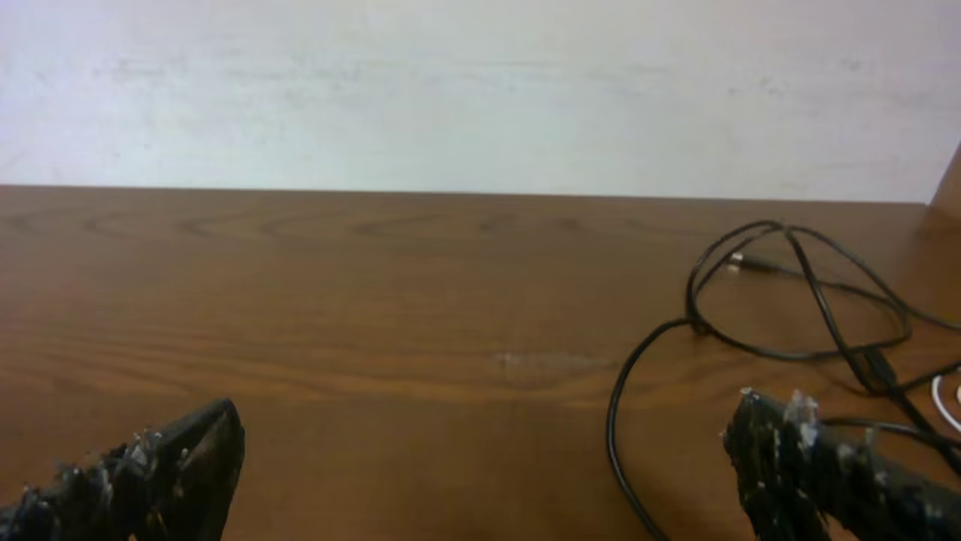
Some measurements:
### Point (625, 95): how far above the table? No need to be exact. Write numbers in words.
thirteen centimetres

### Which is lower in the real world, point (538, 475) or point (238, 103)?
point (538, 475)

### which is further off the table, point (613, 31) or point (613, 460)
point (613, 31)

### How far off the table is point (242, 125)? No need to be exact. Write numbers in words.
nine centimetres

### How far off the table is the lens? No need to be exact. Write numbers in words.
twenty-five centimetres

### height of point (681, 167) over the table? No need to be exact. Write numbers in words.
four centimetres

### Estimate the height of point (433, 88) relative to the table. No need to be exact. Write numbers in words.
thirteen centimetres

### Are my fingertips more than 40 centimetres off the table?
no

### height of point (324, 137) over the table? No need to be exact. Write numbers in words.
seven centimetres

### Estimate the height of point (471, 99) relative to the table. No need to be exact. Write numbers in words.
twelve centimetres

